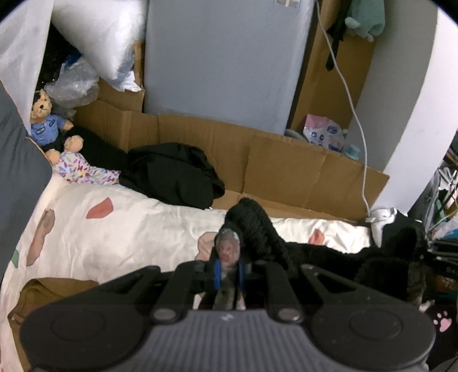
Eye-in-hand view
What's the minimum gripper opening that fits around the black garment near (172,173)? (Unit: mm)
It measures about 174 millimetres.
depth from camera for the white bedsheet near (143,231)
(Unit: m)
The depth is 0.498 metres.
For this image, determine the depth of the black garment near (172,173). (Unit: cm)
Looks like 55.7 centimetres.
